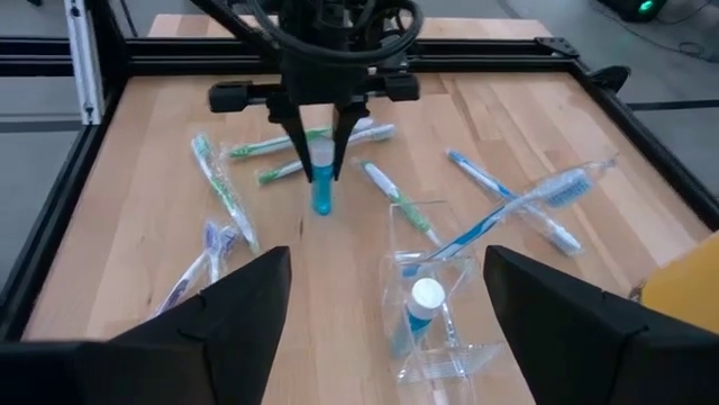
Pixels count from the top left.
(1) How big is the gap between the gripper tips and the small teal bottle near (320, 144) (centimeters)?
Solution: 24.3
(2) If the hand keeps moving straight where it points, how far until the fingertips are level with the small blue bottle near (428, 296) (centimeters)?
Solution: 11.4
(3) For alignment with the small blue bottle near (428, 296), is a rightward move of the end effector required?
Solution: yes
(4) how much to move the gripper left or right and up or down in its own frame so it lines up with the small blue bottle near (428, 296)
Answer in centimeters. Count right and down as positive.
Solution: (3.7, 9.3)
